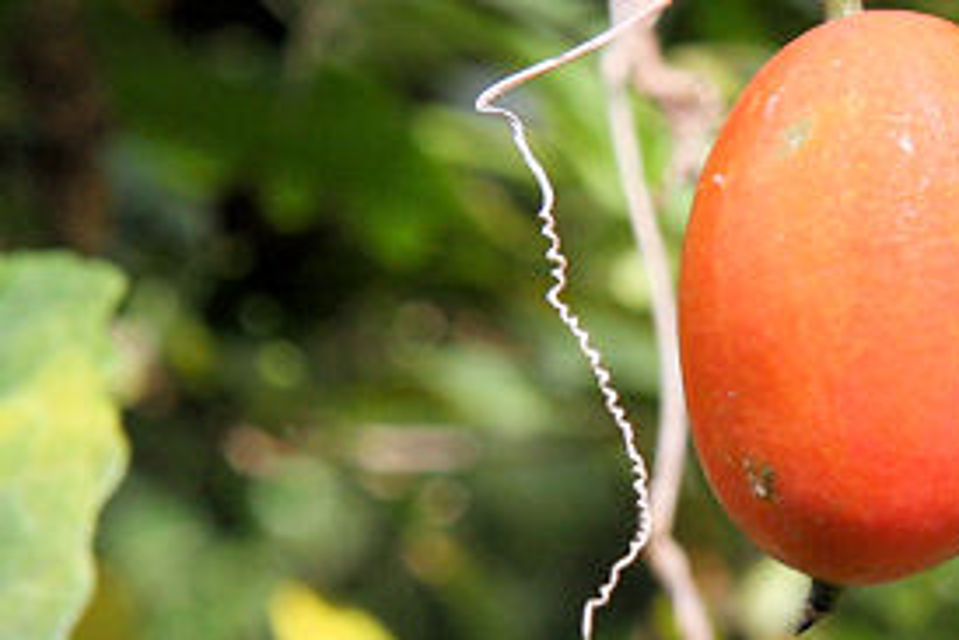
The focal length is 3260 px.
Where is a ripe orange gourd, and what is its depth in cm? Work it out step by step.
Pixel: (883, 299)
Edges: (855, 578), (904, 12)
Apparent size = sqrt((904 - 855)**2 + (578 - 12)**2) = 568 px
Physical size ~ 5.6 cm
Distance from the camera = focal length * physical size / apparent size = 3260 * 5.6 / 568 = 32.1 cm
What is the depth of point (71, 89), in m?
0.50
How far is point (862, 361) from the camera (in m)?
0.32
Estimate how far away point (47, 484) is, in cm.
37.5
